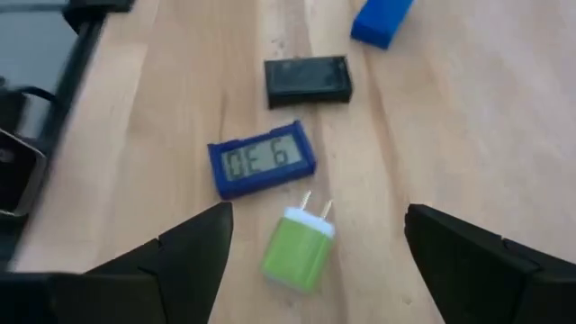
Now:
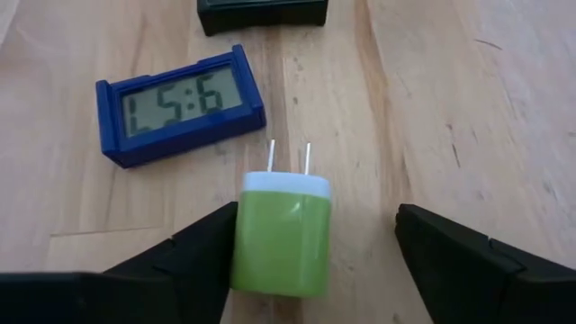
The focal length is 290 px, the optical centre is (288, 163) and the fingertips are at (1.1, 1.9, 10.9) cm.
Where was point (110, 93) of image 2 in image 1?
[216, 151]
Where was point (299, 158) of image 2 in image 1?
[336, 195]
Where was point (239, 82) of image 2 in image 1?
[299, 145]
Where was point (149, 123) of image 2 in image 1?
[241, 172]
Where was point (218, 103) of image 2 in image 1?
[285, 158]
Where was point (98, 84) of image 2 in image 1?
[209, 145]
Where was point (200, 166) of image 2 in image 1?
[273, 199]
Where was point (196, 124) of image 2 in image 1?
[272, 173]
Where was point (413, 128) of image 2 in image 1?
[413, 175]
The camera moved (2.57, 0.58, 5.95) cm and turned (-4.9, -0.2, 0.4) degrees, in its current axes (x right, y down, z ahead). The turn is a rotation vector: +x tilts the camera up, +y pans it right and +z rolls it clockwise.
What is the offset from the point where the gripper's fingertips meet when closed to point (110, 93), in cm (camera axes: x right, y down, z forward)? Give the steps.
Match in image 1: (216, 151)
Lens distortion: small
With the camera's turn undone = (216, 151) rotated by (4.9, 0.2, -0.4) degrees = (216, 127)
Disparity in x = 216 - 110 = 106 px
Pixels from centre = 216 - 288 = -72 px
Depth = (focal length * move right - pixels from centre * move ahead) / disparity = (290 * 2.57 - (-72) * 5.95) / 106 = (745.3 - (-428.4)) / 106 = 1173.7 / 106 = 11.1 cm
Right of the camera ≈ -7.0 cm
Down from the camera ≈ -2.7 cm
From the fingertips = (right, down, depth) - fingertips = (-7.0, -2.7, 11.1) - (1.1, 1.9, 10.9) = (-8.1, -4.6, 0.2) cm
If I closed now, would that point be between the fingertips? no
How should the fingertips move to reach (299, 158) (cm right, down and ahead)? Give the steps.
Match in image 1: (336, 195)
Lens distortion: small
With the camera's turn undone = (336, 195) rotated by (4.9, 0.2, -0.4) degrees = (337, 170)
Disparity in x = 337 - 299 = 38 px
Pixels from centre = 337 - 288 = 49 px
Depth = (focal length * move right - pixels from centre * move ahead) / disparity = (290 * 2.57 - 49 * 5.95) / 38 = (745.3 - 291.55) / 38 = 453.75 / 38 = 11.9 cm
Right of the camera = (x - centre x) * depth / focal length = (299 - 288) * 11.9 / 290 = 0.5 cm
Down from the camera = (y - centre y) * depth / focal length = (158 - 163) * 11.9 / 290 = -0.2 cm
From the fingertips = (right, down, depth) - fingertips = (0.5, -0.2, 11.9) - (1.1, 1.9, 10.9) = (-0.6, -2.1, 1.0) cm
If I closed now, would that point be between the fingertips? no
